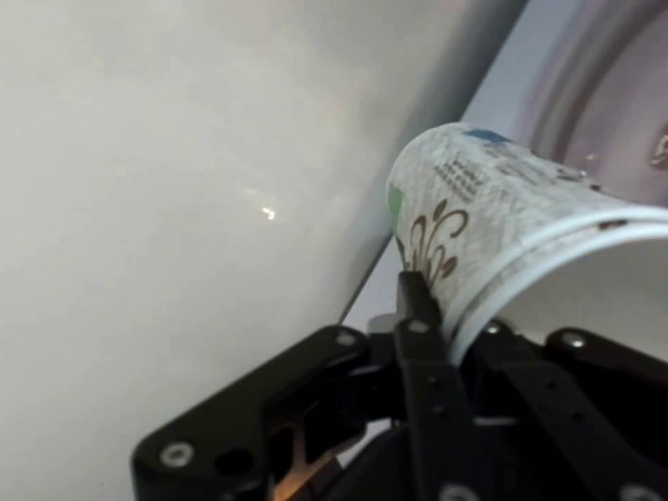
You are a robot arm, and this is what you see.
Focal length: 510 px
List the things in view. paper cup, black gripper, pale glossy surface, round shallow object
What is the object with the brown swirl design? It is a paper cup.
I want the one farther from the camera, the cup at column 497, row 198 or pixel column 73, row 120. pixel column 73, row 120
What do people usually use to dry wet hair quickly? a hair dryer
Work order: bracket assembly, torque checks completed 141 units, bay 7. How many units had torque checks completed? Torque checks were completed on 141 units.
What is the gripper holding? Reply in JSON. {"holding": "paper cup"}
